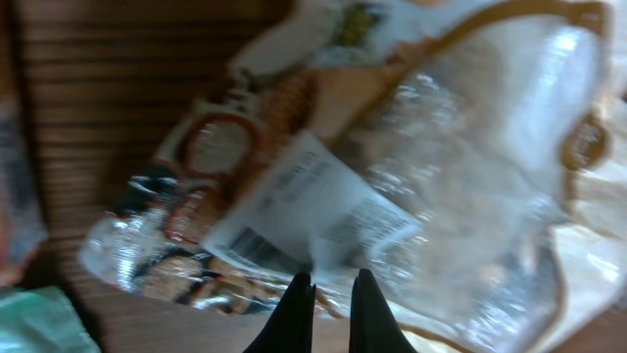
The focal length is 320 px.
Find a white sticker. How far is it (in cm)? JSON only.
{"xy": [314, 220], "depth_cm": 9.6}
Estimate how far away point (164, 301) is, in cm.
12.1
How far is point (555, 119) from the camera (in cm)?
9.3
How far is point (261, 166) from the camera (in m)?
0.089
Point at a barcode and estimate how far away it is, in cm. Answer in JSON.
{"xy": [251, 246], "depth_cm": 10.0}
